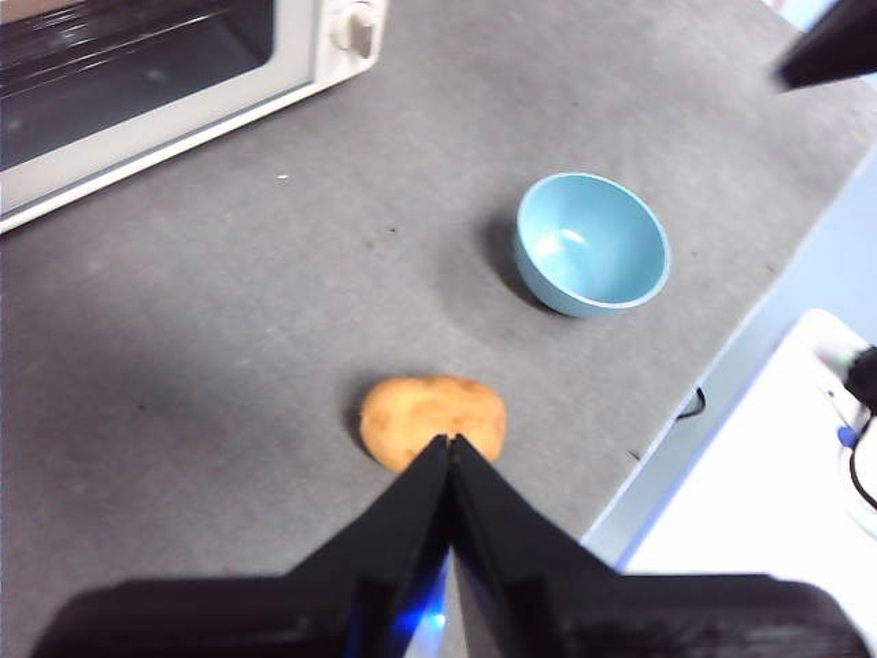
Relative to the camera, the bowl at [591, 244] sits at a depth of fifty-two centimetres.
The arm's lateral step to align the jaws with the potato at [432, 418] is one centimetre left.
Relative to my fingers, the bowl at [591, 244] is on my right.
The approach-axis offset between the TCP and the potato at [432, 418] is twenty-three centimetres.
